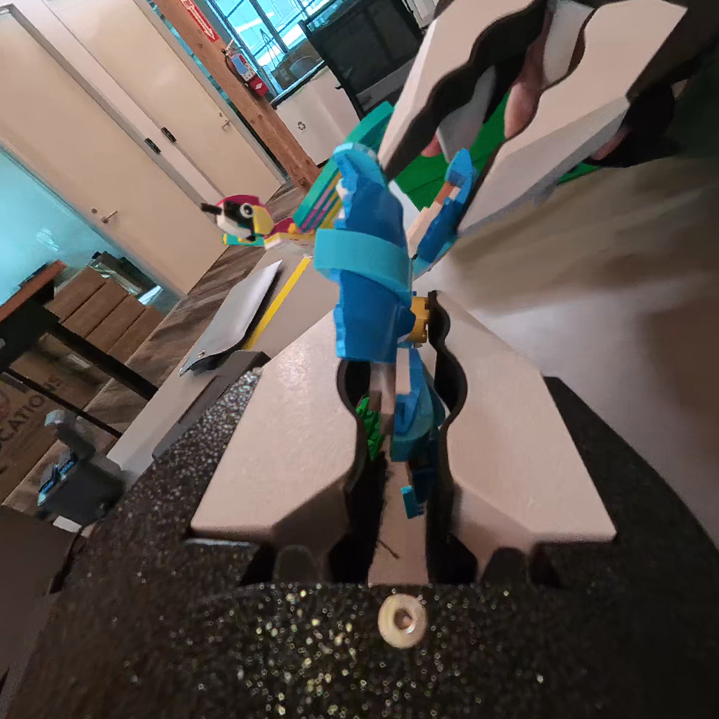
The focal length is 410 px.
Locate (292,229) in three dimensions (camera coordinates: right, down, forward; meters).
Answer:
(-0.041, -0.083, 0.259)

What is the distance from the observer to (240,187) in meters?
4.805

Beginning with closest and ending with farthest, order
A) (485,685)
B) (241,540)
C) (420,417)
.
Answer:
(485,685), (241,540), (420,417)

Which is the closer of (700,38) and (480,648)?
(480,648)

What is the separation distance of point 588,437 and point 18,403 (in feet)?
13.493

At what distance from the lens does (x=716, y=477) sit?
0.144 metres

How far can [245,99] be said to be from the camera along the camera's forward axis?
10.717 feet

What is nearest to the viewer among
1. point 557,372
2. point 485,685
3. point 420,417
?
point 485,685

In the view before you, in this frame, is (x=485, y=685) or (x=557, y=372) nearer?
(x=485, y=685)

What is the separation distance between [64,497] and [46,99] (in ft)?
14.710

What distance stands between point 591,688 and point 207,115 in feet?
18.274

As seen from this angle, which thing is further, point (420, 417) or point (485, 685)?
point (420, 417)

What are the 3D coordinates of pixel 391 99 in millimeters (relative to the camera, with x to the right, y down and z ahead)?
(166, -1306, 1970)

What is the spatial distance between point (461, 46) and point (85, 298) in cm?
415.4

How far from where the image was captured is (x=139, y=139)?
157.04 inches

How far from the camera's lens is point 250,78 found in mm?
3203

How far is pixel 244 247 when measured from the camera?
4130 millimetres

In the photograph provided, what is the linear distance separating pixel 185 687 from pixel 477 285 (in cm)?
29.7

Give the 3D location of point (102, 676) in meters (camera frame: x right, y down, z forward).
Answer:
(-0.029, 0.037, 0.053)

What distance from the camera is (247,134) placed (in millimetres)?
4968

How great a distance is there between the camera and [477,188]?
12.3 centimetres

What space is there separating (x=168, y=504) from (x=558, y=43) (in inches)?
8.33

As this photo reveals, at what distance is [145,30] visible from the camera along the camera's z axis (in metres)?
4.159
